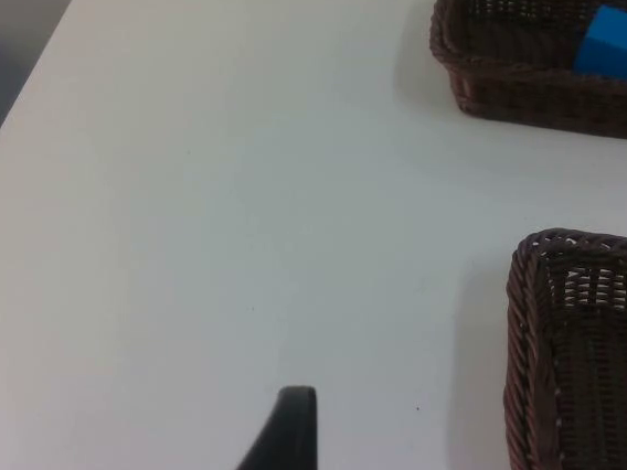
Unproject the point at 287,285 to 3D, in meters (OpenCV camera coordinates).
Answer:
(-0.019, 0.036, 0.485)

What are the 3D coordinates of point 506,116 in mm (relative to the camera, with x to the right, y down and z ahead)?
(168, -104, 598)

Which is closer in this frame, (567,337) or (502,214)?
(567,337)

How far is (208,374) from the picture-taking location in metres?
0.437

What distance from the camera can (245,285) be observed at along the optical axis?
1.591 feet

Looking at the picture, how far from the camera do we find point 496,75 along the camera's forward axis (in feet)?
1.780

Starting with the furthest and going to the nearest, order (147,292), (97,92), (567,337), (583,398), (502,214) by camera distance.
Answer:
(97,92) > (502,214) > (147,292) > (567,337) > (583,398)

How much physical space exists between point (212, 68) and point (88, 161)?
0.526 ft

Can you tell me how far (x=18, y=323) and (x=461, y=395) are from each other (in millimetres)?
299

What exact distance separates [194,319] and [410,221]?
0.183 metres

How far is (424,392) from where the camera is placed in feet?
1.411

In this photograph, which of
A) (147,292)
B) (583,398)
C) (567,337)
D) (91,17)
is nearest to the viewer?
(583,398)

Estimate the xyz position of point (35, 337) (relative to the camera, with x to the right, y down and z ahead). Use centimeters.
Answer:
(-18.6, 6.8, 45.4)

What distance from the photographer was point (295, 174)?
0.560 meters

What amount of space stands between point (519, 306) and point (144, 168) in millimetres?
324

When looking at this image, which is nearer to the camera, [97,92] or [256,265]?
[256,265]

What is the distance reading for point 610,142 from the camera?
59.0cm

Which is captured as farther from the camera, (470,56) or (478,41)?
(478,41)

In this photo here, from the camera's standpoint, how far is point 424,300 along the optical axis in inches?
18.82

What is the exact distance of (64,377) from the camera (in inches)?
17.11

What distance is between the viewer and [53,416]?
417 millimetres

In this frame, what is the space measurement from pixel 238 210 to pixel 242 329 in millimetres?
112

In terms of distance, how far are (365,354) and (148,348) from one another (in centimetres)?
14.5
